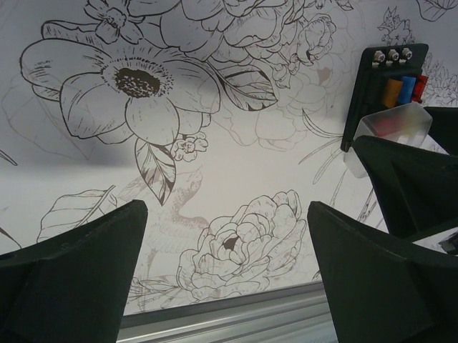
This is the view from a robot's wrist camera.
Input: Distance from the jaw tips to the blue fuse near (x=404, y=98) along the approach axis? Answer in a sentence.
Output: I'd say 93 mm.
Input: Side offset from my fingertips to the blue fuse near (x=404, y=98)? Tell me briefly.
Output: About 137 mm to the right.
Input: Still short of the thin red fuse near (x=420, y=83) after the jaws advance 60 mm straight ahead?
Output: yes
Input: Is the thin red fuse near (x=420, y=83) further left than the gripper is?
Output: no
